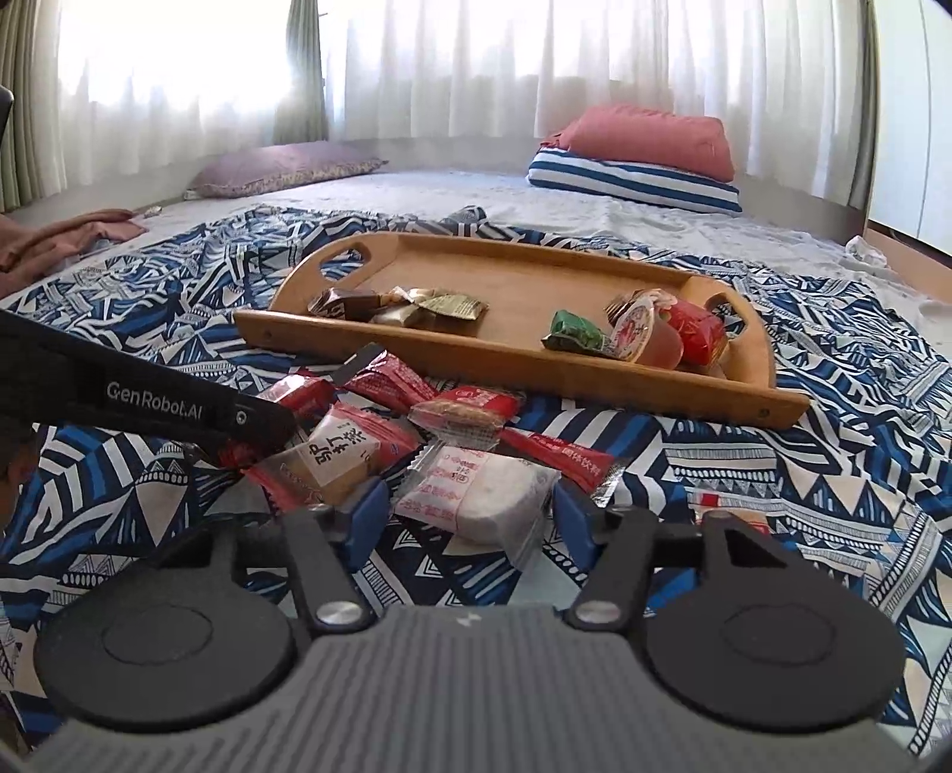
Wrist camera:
How far into the scene is the white pastry packet, counting from the camera?
A) 260mm
B) 478mm
C) 141mm
D) 879mm
Answer: C)
Tell me the width of the white pastry packet in the real world.
A) 30mm
B) 16mm
C) 57mm
Answer: A)
Please report the distance between the lens and the wooden tray.
A) 395mm
B) 705mm
C) 2252mm
D) 1260mm
Answer: A)
Based on this photo, what's the distance between the white pastry packet near (487, 497) and the wooden tray near (523, 283)?
A) 623mm
B) 919mm
C) 422mm
D) 286mm
Answer: D)
